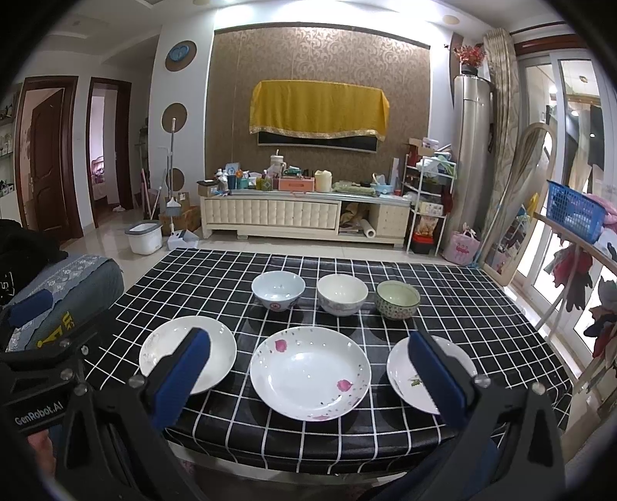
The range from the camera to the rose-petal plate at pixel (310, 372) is 35.1 centimeters.
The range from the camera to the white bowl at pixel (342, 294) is 53.7 centimeters.
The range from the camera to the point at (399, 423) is 26.0 centimeters.
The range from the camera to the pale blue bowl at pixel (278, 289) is 54.0 centimeters.
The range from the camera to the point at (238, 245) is 182.6 centimeters.
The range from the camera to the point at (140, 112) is 237.2 centimeters.
